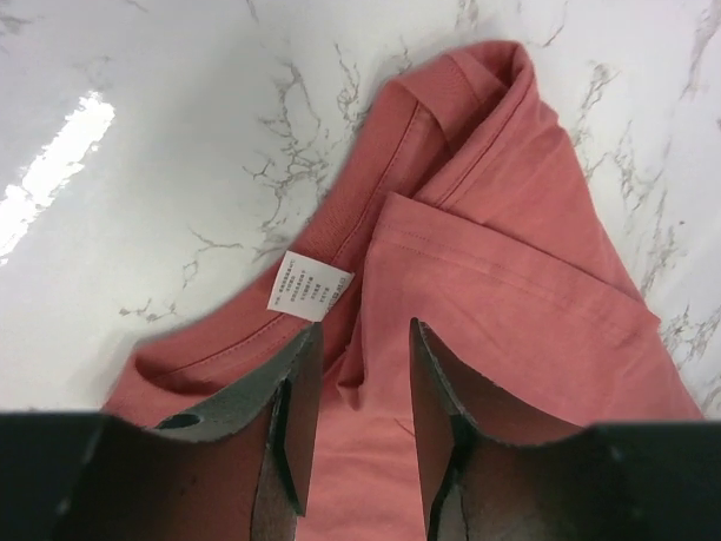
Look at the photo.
| camera-to-small white label at (309, 283) distance | 19.7 centimetres. |
| farther one between the point at (258, 424) and the point at (354, 325) | The point at (354, 325). |
| camera range to the point at (601, 78) | 23.1 centimetres. |
| foreground pick, the point at (110, 112) vs the point at (220, 377) | The point at (110, 112). |
| Euclidean distance the point at (110, 112) to the small white label at (309, 283) | 9.5 centimetres. |
| straight-line distance the point at (220, 377) to the point at (278, 259) | 5.6 centimetres. |
| nearer the camera, the point at (278, 259) or the point at (637, 132) | The point at (278, 259). |
| the point at (637, 132) to the point at (354, 325) dist | 19.2 centimetres. |
